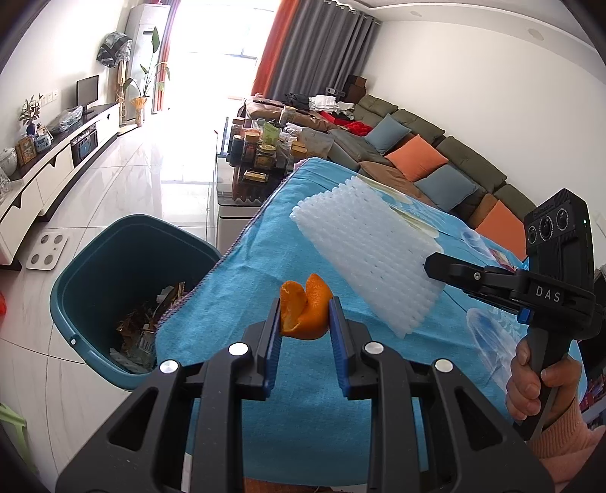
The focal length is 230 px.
nearer of point (240, 160) and point (281, 383)	point (281, 383)
point (349, 407) ↔ point (240, 160) distance	112 centimetres
point (485, 173) depth from viewpoint	139 centimetres
point (319, 284) z-depth	13 centimetres
direct distance point (122, 199)–point (485, 173)	267 centimetres
distance from camera to point (122, 199)	118 centimetres
